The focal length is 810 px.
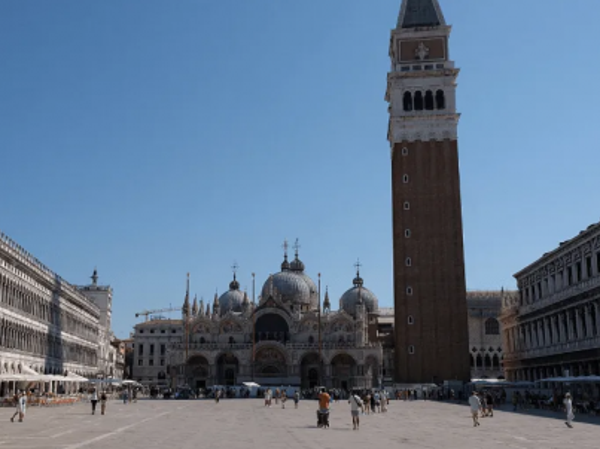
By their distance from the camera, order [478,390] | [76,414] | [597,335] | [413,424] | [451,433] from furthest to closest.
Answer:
1. [478,390]
2. [597,335]
3. [76,414]
4. [413,424]
5. [451,433]

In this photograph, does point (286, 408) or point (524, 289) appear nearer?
point (286, 408)

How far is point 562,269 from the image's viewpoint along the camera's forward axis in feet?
196

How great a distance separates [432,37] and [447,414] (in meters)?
46.0

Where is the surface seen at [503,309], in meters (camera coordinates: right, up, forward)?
(19.53, -8.19, 79.32)

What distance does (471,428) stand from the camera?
2981 cm

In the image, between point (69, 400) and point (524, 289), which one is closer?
point (69, 400)

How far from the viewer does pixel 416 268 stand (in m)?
72.7

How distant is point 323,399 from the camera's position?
3007 centimetres

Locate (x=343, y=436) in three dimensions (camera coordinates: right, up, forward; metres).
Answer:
(1.34, -6.66, 25.72)

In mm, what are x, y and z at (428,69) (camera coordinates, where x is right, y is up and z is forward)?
(12220, 14905, 77867)

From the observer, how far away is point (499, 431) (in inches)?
1099

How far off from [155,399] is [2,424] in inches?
1824

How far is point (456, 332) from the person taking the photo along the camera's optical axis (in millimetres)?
71294

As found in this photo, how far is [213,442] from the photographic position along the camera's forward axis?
22.4m

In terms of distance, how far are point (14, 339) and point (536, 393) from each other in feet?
132

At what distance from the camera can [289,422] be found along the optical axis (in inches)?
1350

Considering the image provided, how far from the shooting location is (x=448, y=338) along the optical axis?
71329 millimetres

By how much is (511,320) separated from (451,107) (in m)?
20.4

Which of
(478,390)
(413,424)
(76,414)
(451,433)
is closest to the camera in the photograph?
(451,433)

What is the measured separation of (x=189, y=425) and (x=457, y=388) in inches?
1651

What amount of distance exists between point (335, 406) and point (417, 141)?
2943 cm
